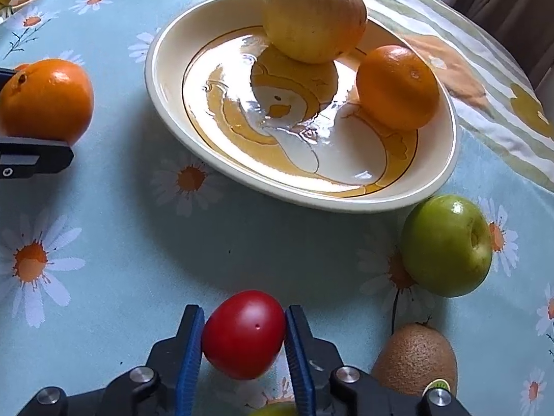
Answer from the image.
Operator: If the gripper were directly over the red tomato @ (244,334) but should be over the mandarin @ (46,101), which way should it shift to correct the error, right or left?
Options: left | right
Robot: left
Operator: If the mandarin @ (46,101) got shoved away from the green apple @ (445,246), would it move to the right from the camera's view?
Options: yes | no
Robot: no
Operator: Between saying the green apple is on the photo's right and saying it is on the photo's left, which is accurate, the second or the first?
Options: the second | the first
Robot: the first
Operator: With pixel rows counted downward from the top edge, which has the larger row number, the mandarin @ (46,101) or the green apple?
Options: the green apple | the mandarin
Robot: the green apple
